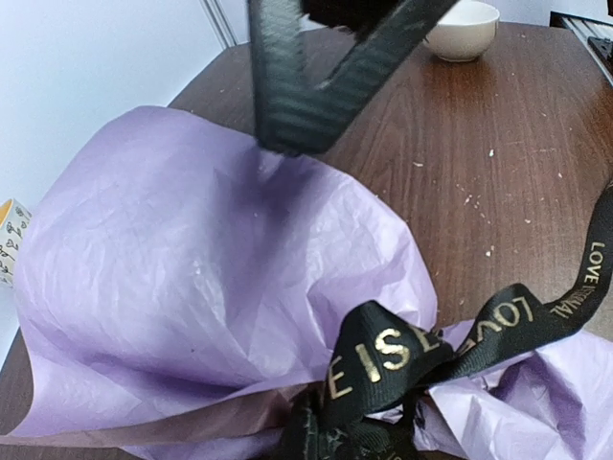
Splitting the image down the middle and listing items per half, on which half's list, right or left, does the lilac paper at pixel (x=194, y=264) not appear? right
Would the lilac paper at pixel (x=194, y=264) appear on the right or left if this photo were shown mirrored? right
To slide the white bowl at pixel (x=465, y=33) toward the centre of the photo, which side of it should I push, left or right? right
